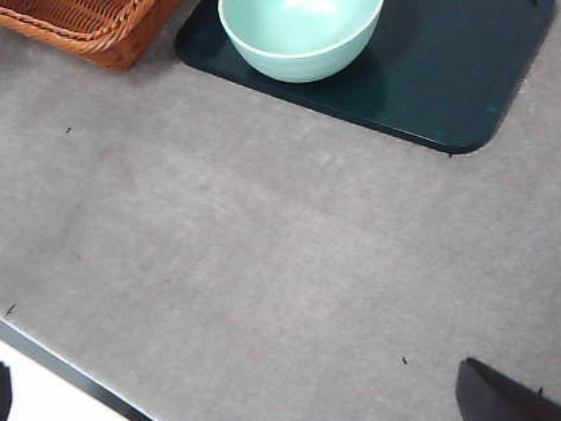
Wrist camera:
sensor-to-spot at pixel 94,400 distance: 38.7cm.
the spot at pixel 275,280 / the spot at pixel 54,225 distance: 17.8cm.
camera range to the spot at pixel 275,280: 40.6cm.
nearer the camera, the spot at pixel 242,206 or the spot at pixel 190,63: The spot at pixel 242,206.
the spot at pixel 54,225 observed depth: 45.2cm.
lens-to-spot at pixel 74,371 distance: 39.7cm.
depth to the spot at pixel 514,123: 43.9cm.
